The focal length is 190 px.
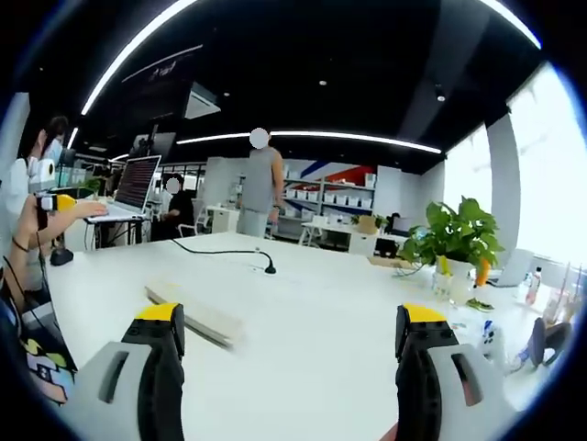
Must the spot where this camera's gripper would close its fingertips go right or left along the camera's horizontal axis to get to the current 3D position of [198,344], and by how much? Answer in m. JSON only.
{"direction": "left", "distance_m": 0.150}

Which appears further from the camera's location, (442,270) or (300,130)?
(300,130)

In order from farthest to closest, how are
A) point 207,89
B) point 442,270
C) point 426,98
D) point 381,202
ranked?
point 381,202
point 207,89
point 426,98
point 442,270

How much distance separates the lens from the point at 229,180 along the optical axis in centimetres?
563.8

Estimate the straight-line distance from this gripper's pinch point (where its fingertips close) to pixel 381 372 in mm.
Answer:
223

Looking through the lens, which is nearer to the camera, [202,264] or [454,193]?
[202,264]

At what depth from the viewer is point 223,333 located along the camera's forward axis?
241 mm

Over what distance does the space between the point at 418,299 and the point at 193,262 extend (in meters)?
0.739

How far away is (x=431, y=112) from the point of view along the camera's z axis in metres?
2.191

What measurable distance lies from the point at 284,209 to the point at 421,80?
4520mm

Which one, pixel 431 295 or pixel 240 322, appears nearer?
pixel 240 322

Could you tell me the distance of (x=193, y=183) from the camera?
556.5 centimetres

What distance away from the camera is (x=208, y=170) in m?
5.639

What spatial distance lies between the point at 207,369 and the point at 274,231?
5152mm

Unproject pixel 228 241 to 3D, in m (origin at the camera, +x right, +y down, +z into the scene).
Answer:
(-0.333, 0.119, 1.004)

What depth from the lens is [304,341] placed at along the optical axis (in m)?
0.281

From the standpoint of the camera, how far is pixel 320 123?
3.729 metres

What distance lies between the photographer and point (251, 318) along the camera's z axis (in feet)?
1.096

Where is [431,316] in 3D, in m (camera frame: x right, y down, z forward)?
(0.078, 0.054, 0.075)

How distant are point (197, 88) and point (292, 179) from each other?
360.0 centimetres

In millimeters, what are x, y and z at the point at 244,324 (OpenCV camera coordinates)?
(-84, 192, 307)

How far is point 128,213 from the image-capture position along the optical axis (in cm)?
56.4

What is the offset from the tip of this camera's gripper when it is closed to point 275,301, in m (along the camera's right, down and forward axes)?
(-0.046, 0.136, 0.291)

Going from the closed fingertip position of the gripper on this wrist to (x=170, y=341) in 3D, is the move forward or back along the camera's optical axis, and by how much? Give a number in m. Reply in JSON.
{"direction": "back", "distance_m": 0.066}

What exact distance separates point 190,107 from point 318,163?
12.031 ft

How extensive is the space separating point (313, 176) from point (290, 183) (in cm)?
67.7

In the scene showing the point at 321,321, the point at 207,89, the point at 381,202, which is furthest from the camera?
the point at 381,202
